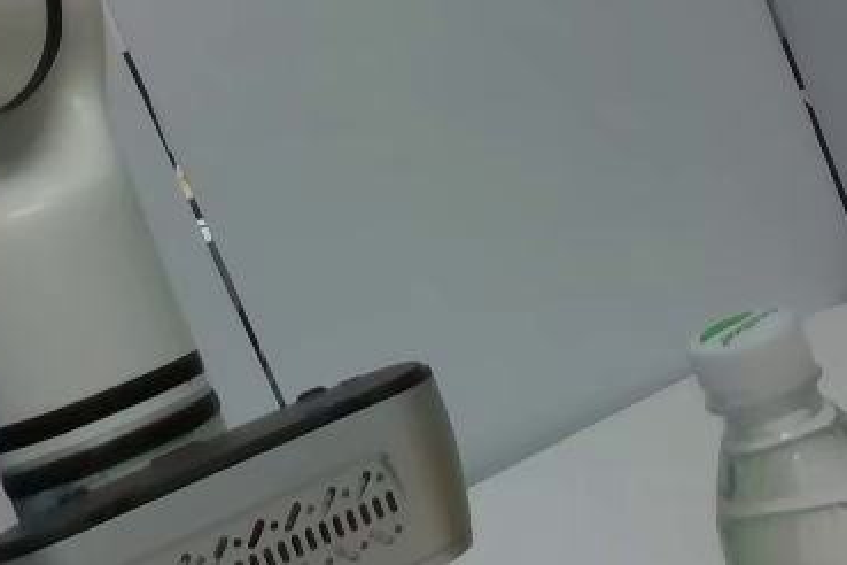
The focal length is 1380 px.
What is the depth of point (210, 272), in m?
0.875
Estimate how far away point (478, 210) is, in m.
0.906
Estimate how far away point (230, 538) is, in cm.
35.0
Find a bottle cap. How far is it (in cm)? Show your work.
Pixel: (749, 361)
Edge pixels: (695, 378), (805, 338)
Span in pixels = √((805 - 695)² + (378 - 338)²) = 117 px
Real span ≈ 3.2 cm
Depth = focal length × real span / span in pixels = 1380 × 3.2 / 117 = 37.7 cm
